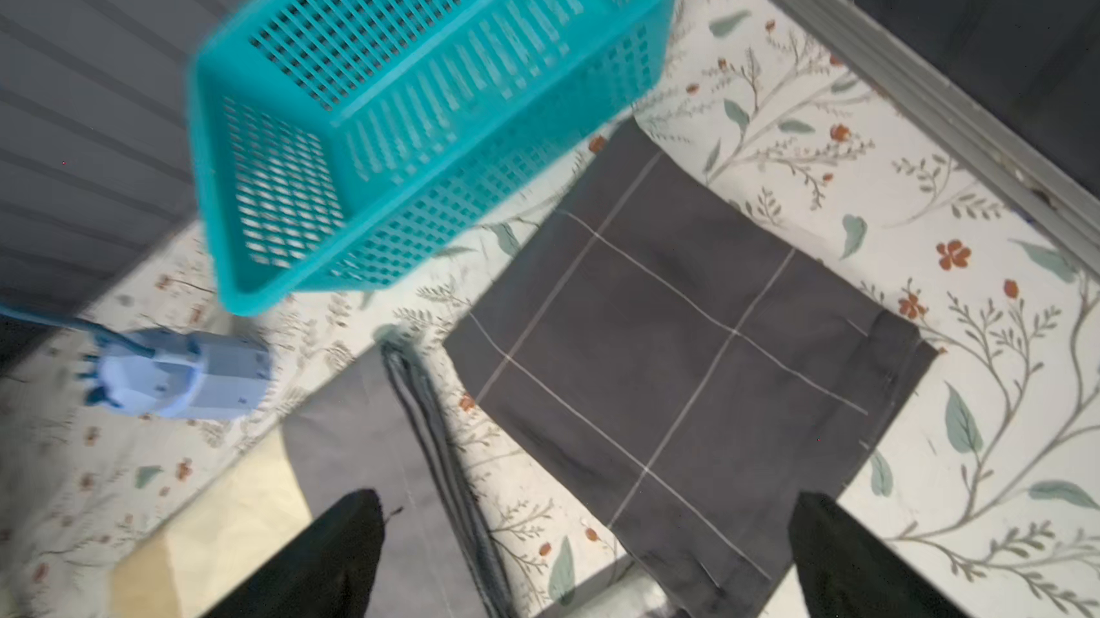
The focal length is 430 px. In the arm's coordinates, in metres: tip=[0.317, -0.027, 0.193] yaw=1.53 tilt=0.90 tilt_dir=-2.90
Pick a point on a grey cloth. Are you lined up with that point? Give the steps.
Grey cloth: pixel (697, 377)
Spot straight below the gripper: (696, 484)
Offset right in the picture ~ 0.005 m
Offset up in the picture ~ 0.055 m
Picture right, in the arm's axes = (cos(yaw), sin(yaw)) = (cos(1.53), sin(1.53)) = (0.041, 0.999)
Picture up, in the arm's axes = (-sin(yaw), cos(yaw)) = (-0.999, 0.041)
Move = offset right * picture right + offset up * picture up = 0.005 * (0.041, 0.999) + 0.055 * (-0.999, 0.041) = (-0.055, 0.007) m
Goal = tip + move = (0.317, -0.027) + (-0.055, 0.007) = (0.262, -0.020) m
Distance to move = sqrt((-0.055)**2 + 0.007**2) = 0.055 m
Lined up (within 0.02 m)? 0.055 >= 0.02, so no
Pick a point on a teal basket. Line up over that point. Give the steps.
Teal basket: pixel (461, 32)
Spot straight below the gripper: (696, 484)
Offset right in the picture ~ -0.196 m
Offset up in the picture ~ 0.369 m
Picture right, in the arm's axes = (cos(yaw), sin(yaw)) = (cos(1.53), sin(1.53)) = (0.041, 0.999)
Picture up, in the arm's axes = (-sin(yaw), cos(yaw)) = (-0.999, 0.041)
Move = offset right * picture right + offset up * picture up = -0.196 * (0.041, 0.999) + 0.369 * (-0.999, 0.041) = (-0.377, -0.181) m
Goal = tip + move = (0.317, -0.027) + (-0.377, -0.181) = (-0.060, -0.208) m
Distance to move = sqrt((-0.377)**2 + (-0.181)**2) = 0.418 m
Already lined up (within 0.02 m)? 0.418 >= 0.02, so no
